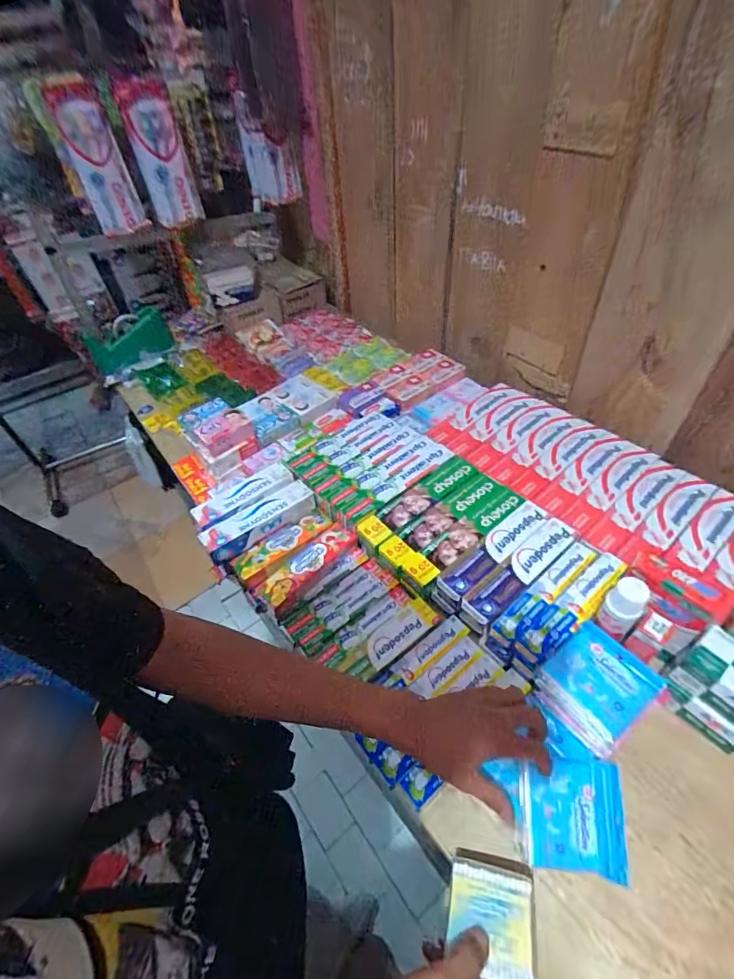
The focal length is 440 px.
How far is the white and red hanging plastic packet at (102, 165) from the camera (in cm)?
88.5
